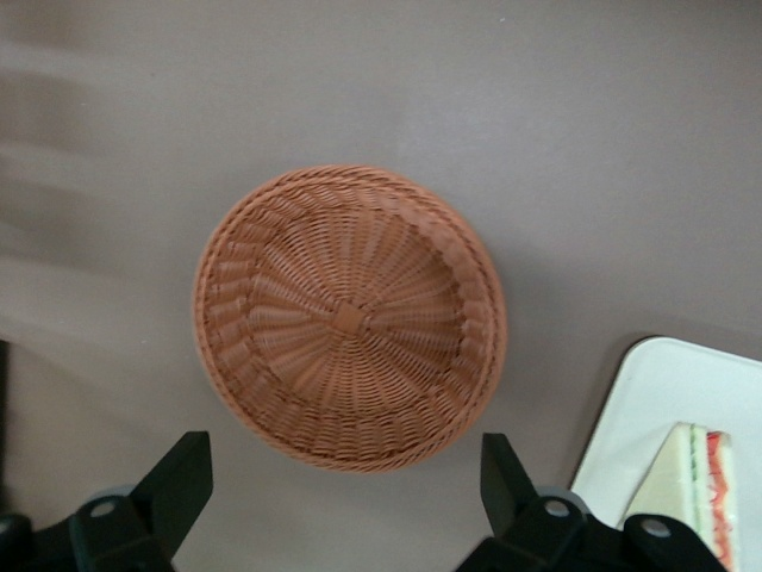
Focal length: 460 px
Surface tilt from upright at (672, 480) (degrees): 3 degrees
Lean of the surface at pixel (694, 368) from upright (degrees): 89 degrees
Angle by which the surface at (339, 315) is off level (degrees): 2 degrees
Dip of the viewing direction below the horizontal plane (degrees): 75 degrees
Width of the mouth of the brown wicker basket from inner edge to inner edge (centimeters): 27.4 centimetres
